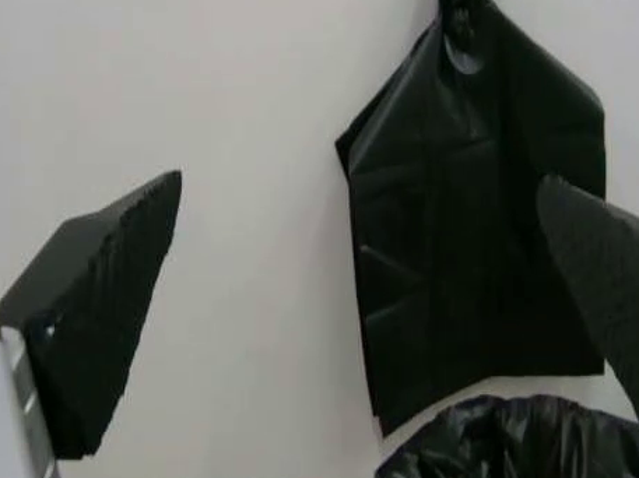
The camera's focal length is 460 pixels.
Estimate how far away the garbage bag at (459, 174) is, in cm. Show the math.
Physical size ≈ 30.2 cm
Edge pixels: (348, 189), (604, 156)
Apparent size = √((604 - 348)² + (189 - 156)²) = 258 px
Distance from the camera = focal length · physical size / apparent size = 460 · 30.2 / 258 = 53.8 cm
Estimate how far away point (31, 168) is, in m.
0.50
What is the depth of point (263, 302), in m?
0.55
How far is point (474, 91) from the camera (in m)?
0.52
